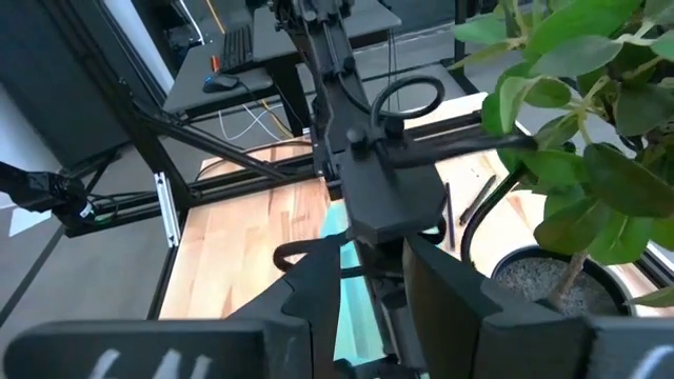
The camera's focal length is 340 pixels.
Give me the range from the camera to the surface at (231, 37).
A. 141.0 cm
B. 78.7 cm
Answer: A
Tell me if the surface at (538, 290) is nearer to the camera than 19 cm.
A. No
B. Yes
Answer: A
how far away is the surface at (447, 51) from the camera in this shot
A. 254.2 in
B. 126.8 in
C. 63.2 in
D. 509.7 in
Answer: B
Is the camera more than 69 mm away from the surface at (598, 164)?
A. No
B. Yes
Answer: B
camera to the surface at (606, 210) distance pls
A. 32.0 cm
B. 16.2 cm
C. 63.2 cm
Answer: B
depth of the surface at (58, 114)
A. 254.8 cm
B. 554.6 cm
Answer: A
